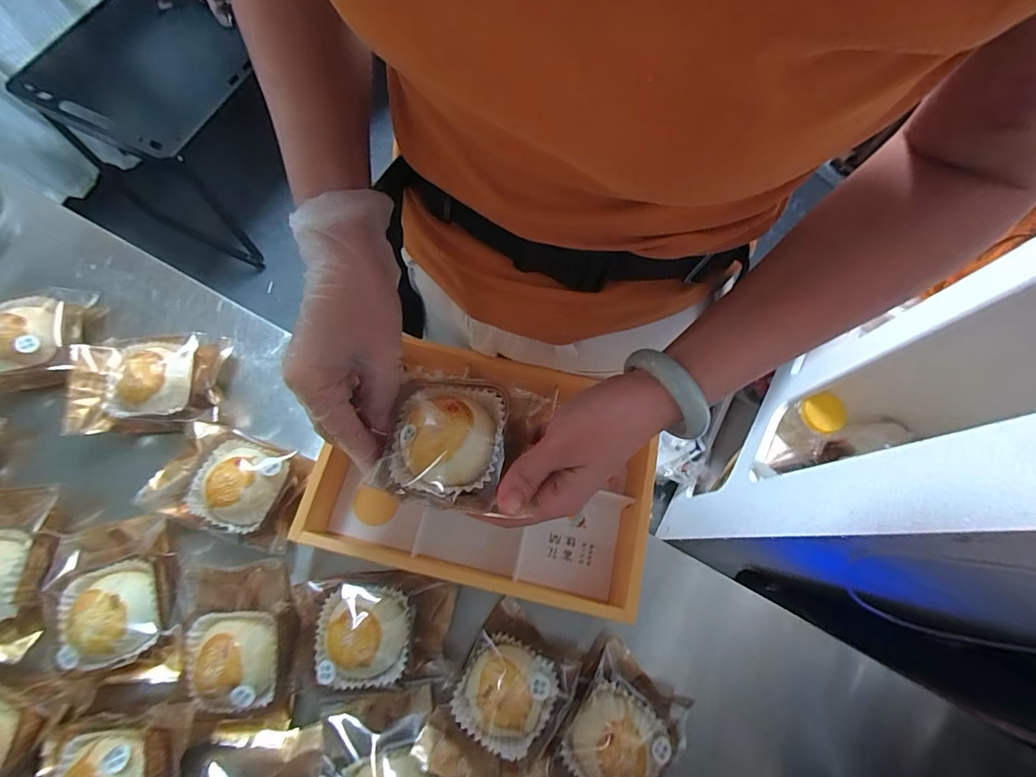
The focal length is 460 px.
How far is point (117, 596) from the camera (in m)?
0.323
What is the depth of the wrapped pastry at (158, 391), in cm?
38.9
